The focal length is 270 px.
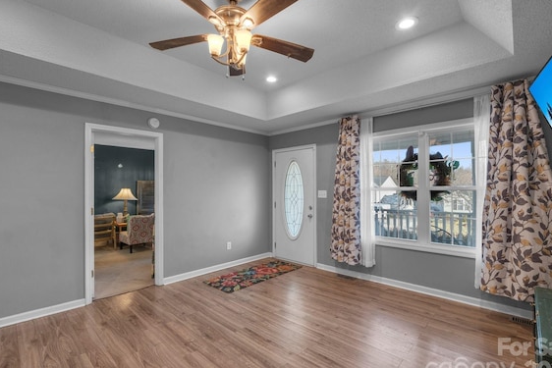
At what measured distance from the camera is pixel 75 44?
2.56 meters

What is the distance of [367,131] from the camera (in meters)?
3.83

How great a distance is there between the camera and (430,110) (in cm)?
333

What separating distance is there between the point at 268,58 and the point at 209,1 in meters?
1.05

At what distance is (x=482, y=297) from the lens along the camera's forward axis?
9.50 feet

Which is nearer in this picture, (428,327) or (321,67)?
(428,327)

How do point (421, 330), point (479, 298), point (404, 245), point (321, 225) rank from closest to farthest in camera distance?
1. point (421, 330)
2. point (479, 298)
3. point (404, 245)
4. point (321, 225)

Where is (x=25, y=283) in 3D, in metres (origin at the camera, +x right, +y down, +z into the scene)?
(-2.57, 1.02, 2.84)

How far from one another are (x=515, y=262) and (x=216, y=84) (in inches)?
155

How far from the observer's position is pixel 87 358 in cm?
218

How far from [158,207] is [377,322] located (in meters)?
3.09

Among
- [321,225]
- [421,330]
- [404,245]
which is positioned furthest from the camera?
[321,225]

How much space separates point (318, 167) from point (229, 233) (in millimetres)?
1889

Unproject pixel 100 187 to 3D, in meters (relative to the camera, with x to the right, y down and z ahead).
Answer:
(-4.55, 0.11, 7.18)

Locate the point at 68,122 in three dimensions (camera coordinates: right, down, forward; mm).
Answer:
(-2328, -694, 3116)

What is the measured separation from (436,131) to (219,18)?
9.34 feet

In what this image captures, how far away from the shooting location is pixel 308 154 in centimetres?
465

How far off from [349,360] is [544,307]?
133 centimetres

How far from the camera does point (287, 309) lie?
2.98 meters

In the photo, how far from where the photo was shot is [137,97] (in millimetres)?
3344

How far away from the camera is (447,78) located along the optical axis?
265cm

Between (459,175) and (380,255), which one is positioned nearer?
(459,175)

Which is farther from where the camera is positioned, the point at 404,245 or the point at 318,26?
the point at 404,245
